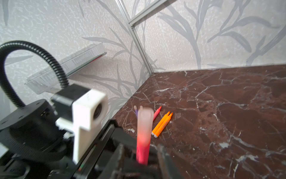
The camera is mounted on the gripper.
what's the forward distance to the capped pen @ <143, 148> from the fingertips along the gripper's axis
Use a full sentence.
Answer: Along where the gripper points, the separation between its tips and the capped pen @ <143, 148> is 0.009 meters.
